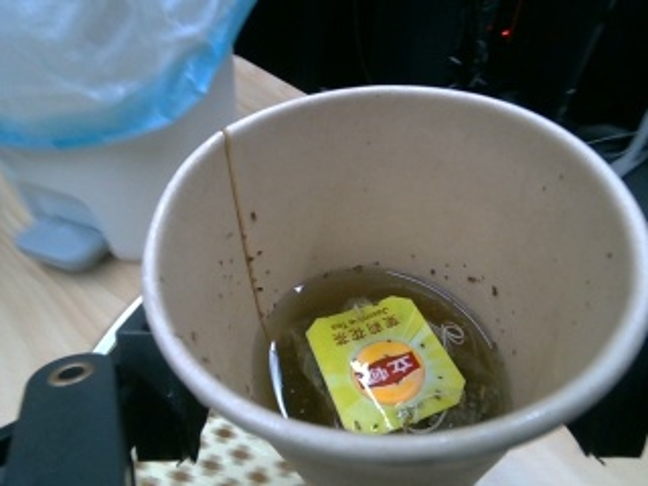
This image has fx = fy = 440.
Quick check: width of the yellow tea-bag tag?
Answer: 3.1cm
Tell me the distance between the cup @ 420,181 and the yellow tea-bag tag @ 395,381.
Answer: 5.4cm
